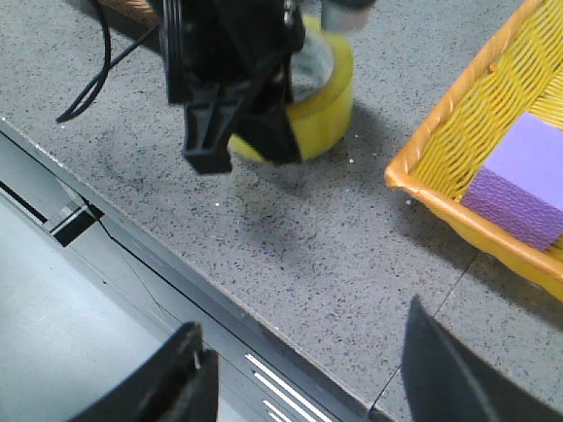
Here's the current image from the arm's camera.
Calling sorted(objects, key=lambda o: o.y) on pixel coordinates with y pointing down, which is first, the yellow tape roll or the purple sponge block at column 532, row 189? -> The yellow tape roll.
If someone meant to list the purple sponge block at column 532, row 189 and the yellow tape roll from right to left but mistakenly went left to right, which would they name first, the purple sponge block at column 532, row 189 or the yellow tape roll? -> The yellow tape roll.
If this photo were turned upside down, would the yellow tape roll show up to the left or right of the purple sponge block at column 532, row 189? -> Right.
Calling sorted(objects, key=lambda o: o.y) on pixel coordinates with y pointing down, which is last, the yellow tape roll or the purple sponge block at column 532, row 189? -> The purple sponge block.
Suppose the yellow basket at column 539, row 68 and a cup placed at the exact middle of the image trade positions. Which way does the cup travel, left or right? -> Right.
